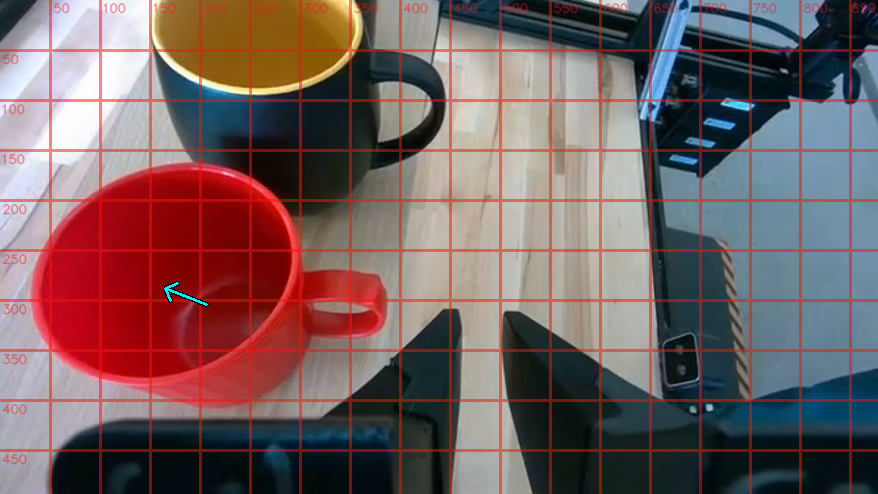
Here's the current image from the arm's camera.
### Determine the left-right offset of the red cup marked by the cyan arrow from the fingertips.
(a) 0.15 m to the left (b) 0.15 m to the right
(a) 0.15 m to the left

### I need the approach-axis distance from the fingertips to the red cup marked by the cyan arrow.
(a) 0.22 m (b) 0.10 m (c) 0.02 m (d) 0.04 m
(b) 0.10 m

